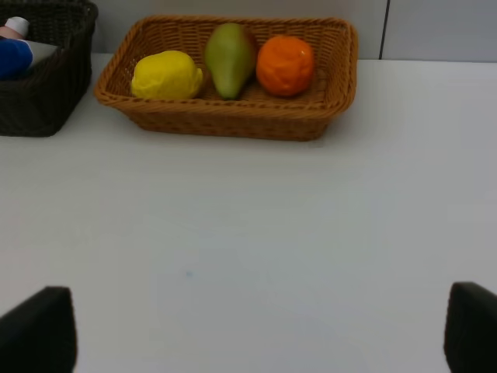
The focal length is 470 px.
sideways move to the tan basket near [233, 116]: Left: 18 millimetres
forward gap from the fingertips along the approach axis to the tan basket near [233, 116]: 422 millimetres
